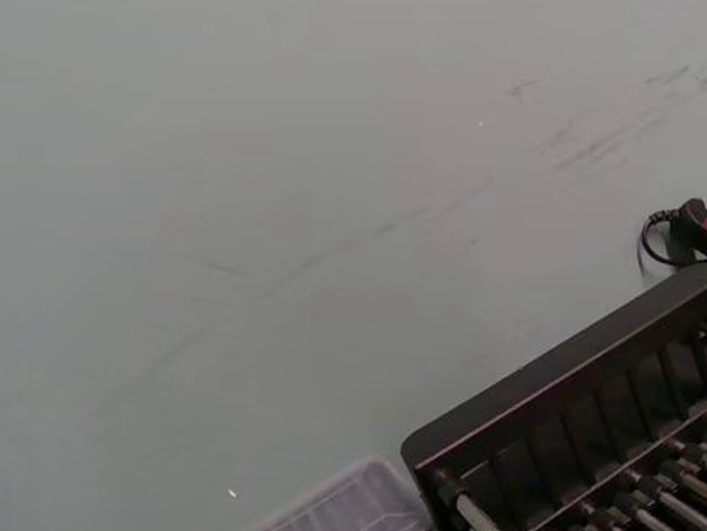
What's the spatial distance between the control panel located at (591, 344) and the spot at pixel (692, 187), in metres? can't see any control panel
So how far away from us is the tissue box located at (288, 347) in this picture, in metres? not found
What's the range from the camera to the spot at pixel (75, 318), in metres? 0.401 m
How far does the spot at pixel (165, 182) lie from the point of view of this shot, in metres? 0.387 m
